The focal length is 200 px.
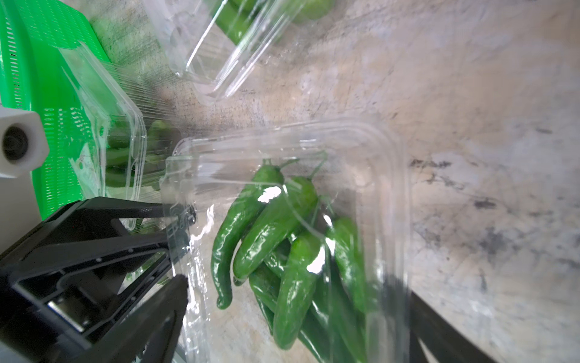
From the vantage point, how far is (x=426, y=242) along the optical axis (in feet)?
0.37

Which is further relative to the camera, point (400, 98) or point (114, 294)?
point (114, 294)

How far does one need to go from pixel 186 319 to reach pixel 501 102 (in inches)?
13.32

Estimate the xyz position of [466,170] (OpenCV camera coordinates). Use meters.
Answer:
(0.090, -0.001, 0.099)

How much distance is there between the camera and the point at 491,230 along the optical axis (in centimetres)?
9.7

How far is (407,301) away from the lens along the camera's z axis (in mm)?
78

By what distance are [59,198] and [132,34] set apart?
0.28 metres

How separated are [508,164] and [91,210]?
0.25m

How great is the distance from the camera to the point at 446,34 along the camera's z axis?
0.10 meters

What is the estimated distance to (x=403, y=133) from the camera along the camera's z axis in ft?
0.37

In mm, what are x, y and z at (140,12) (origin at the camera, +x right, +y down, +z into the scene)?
(-178, -187, 252)

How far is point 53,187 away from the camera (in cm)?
31.9

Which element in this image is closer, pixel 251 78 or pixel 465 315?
pixel 465 315

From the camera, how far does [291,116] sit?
0.492 feet

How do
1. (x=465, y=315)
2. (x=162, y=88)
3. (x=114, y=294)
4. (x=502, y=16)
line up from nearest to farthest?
(x=502, y=16)
(x=465, y=315)
(x=114, y=294)
(x=162, y=88)

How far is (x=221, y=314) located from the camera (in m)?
0.24

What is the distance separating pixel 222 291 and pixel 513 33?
0.19 meters
